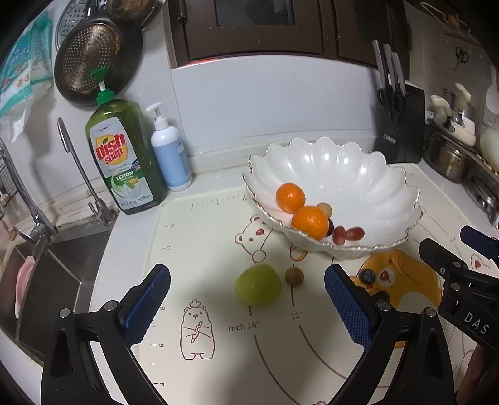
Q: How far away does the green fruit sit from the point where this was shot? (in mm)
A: About 176 mm.
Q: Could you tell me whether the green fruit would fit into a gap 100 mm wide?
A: Yes.
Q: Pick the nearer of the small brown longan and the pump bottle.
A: The small brown longan.
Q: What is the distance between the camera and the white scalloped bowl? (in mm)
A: About 331 mm.
